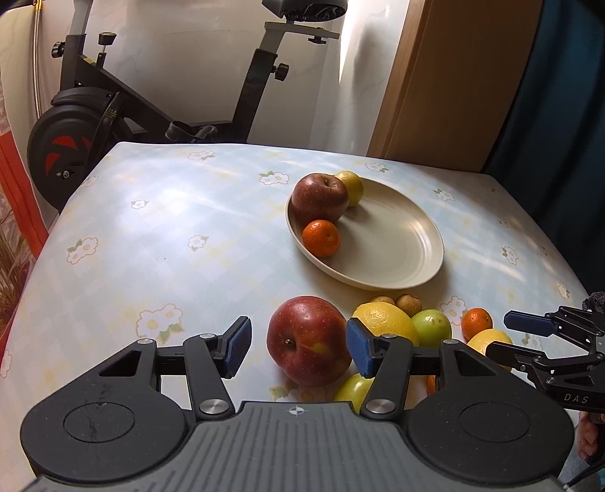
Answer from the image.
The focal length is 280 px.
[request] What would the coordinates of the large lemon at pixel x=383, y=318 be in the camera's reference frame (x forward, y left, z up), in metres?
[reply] (0.202, -0.064, -0.046)
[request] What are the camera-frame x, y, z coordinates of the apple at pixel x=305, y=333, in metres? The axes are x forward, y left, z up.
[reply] (0.180, -0.005, -0.050)
